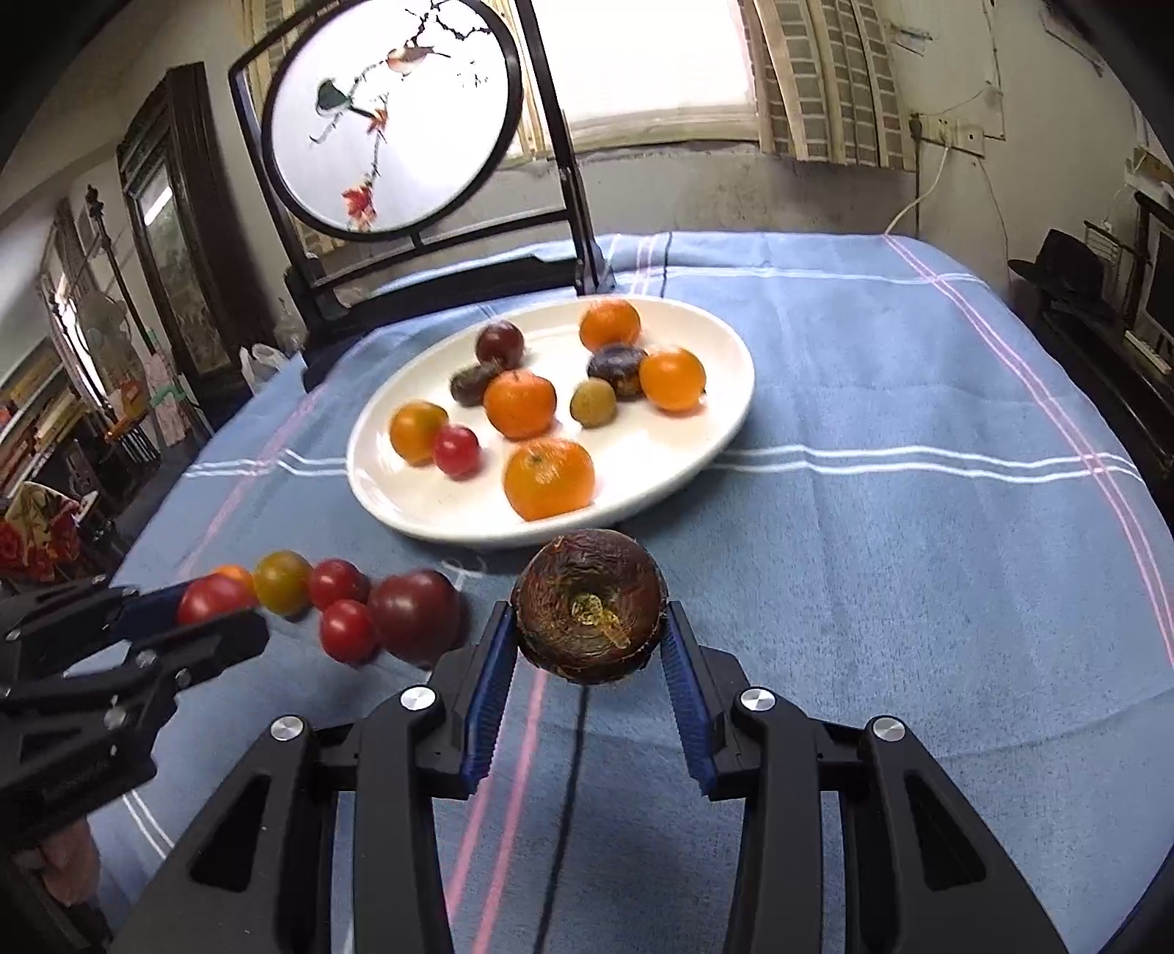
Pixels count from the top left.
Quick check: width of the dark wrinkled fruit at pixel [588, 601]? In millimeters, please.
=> 39
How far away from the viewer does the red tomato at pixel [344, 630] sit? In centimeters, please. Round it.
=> 18
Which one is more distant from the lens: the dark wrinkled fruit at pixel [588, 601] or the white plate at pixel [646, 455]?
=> white plate
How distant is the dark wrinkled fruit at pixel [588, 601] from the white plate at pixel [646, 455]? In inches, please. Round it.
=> 6
